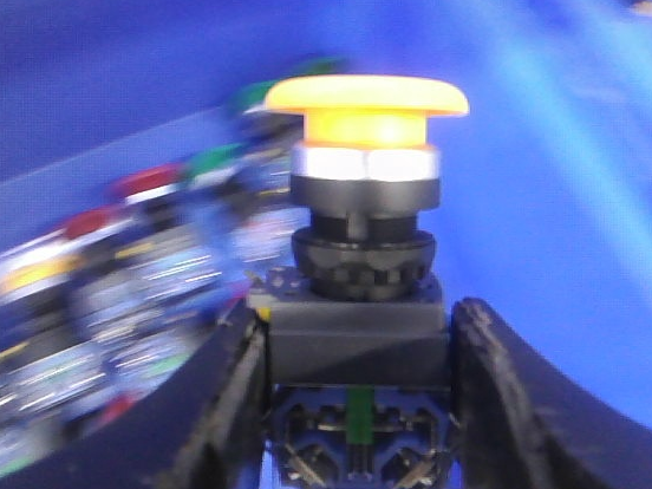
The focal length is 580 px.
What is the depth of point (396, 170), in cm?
10.5
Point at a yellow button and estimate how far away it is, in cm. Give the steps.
Location: (353, 111)
Edge pixels: (288, 112), (467, 112)
Size in the image = 467 - 288 = 179 px
Actual size ≈ 3.5 cm
Depth = focal length · actual size / size in the image = 580 · 3.5 / 179 = 11.3 cm
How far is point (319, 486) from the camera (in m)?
0.107
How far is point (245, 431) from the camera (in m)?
0.088
